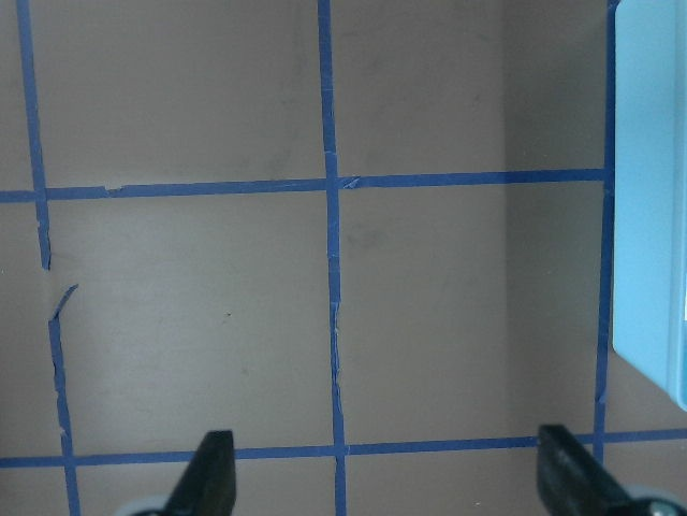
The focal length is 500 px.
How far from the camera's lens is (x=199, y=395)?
0.45 meters

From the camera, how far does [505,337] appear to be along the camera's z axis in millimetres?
446

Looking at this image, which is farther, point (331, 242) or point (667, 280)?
point (331, 242)

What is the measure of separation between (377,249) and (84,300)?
0.853 ft

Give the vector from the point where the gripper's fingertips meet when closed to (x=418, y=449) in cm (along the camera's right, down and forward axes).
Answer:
(5.2, 12.1, 29.9)

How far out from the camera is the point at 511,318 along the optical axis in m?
0.44

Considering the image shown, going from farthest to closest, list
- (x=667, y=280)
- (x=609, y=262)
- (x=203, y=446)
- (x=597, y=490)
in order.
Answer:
(x=609, y=262) → (x=667, y=280) → (x=203, y=446) → (x=597, y=490)

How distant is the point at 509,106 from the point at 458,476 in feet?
1.11

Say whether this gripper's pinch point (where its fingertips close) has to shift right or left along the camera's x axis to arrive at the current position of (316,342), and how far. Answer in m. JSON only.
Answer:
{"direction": "left", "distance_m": 0.041}

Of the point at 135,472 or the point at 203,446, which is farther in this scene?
the point at 135,472

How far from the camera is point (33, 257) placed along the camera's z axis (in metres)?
0.43

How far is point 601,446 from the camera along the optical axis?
0.46 metres

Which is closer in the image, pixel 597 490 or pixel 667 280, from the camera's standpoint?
pixel 597 490

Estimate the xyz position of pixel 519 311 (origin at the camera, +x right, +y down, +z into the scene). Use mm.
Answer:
(151, 51, 443)

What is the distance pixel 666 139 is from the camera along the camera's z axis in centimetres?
35.1

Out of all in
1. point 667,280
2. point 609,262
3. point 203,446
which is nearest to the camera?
point 203,446

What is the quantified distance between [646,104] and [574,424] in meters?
0.28

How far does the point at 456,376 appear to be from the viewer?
450 mm

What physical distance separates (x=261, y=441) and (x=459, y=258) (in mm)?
245

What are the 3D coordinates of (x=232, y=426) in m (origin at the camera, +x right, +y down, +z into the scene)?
(-0.107, 0.156, 0.452)

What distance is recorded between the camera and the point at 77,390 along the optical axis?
0.44 meters

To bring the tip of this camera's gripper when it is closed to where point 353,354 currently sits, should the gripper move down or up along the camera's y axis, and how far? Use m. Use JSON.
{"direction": "down", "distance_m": 0.029}

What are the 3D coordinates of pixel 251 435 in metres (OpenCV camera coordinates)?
(-0.090, 0.166, 0.454)

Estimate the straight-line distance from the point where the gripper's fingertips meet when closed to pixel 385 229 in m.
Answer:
0.28

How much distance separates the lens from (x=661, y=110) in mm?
353

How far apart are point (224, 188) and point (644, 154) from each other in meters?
0.34

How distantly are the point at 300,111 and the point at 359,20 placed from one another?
3.43 inches
